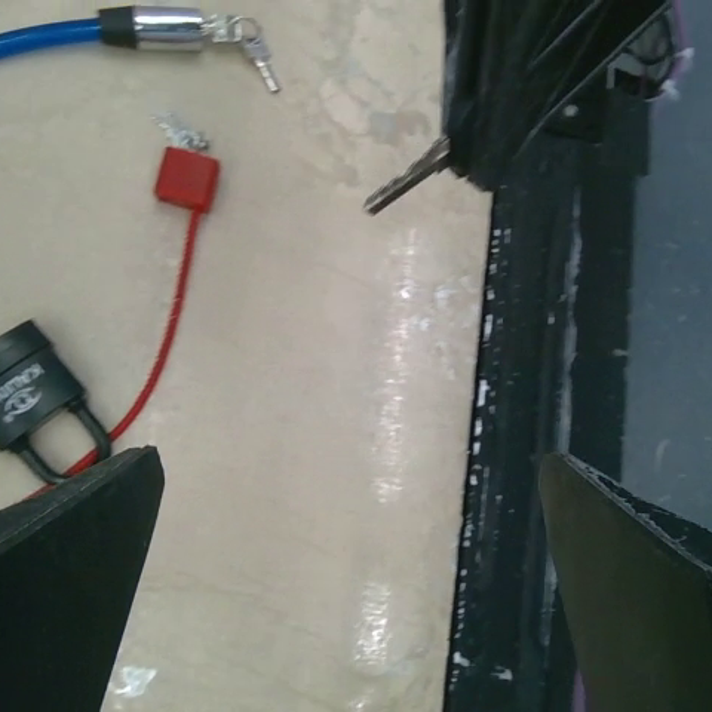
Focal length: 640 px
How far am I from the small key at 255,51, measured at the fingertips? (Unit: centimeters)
about 36.5 cm
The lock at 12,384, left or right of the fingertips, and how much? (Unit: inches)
7.1 in to the left
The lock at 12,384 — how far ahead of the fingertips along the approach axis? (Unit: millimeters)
about 127 mm
